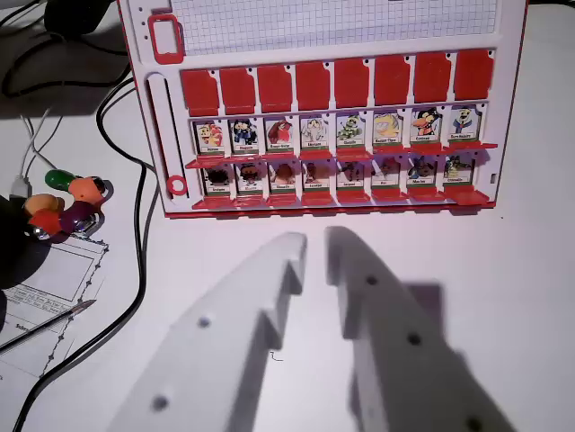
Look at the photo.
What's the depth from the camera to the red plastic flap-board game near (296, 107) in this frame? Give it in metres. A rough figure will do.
The camera is 0.26m from the red plastic flap-board game near (296, 107).
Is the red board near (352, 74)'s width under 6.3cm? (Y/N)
Y
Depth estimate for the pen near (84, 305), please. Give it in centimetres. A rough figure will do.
Maybe 28cm.
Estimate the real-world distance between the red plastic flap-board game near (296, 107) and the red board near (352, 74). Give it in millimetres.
approx 51mm
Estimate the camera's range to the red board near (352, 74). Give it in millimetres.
The depth is 250mm.
